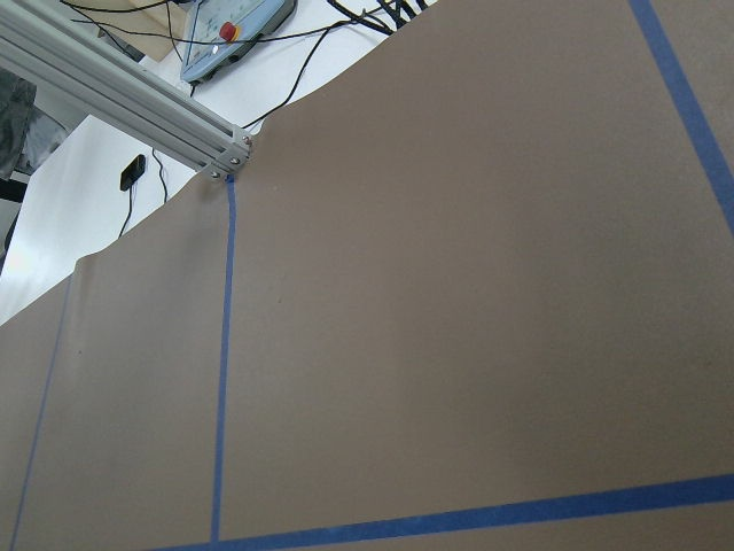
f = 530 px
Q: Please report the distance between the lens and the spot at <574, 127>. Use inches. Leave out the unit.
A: 13.0
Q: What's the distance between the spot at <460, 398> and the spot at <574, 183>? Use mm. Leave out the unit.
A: 147
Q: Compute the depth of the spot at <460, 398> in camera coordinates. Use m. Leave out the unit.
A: 0.319
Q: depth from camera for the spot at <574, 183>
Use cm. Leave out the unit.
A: 31.8
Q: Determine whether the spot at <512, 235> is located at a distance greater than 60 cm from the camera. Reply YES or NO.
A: NO
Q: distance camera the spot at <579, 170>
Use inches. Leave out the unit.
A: 12.5
